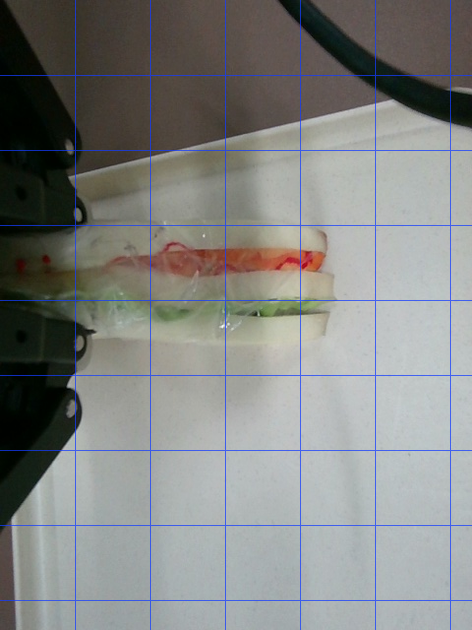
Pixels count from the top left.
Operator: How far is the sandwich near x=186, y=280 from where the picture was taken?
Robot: 12.7 cm.
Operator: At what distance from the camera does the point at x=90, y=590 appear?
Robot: 20.1 cm.
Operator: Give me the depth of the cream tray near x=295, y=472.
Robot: 17.9 cm.
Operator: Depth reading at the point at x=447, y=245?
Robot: 16.9 cm.
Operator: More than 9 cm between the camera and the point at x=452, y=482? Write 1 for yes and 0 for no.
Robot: 1
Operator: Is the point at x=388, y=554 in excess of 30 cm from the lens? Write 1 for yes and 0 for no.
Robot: 0
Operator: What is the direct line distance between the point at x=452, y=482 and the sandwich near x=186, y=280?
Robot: 14.3 cm.
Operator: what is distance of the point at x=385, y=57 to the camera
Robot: 18.3 cm.
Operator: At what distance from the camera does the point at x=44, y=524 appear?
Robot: 20.8 cm.
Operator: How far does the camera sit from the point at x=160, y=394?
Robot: 19.8 cm.
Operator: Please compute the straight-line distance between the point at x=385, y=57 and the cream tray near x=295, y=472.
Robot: 20.4 cm.
